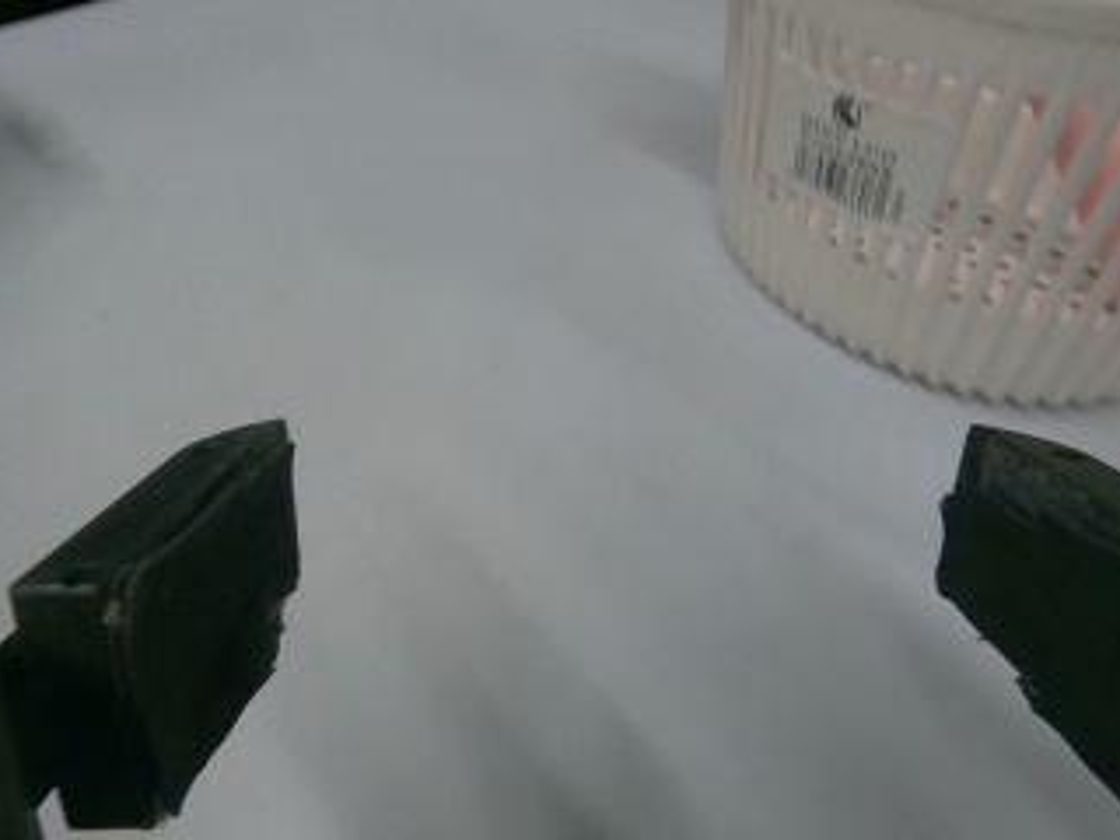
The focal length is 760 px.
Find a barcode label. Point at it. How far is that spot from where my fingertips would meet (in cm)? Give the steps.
Where the fingertips would meet: pixel (601, 463), depth ≈ 11.2 cm
Barcode label: pixel (859, 152), depth ≈ 17.3 cm
Forward = object depth - fingertip depth = 17.3 - 11.2 = 6.1 cm
Right of the fingertips ≈ 6.4 cm
Down from the fingertips ≈ -6.7 cm
Distance = √(forward² + right² + down²) = √(6.1² + 6.4² + (-6.7)²) = 11.1 cm
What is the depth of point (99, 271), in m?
0.268
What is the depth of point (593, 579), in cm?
17.4
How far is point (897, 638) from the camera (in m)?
0.160
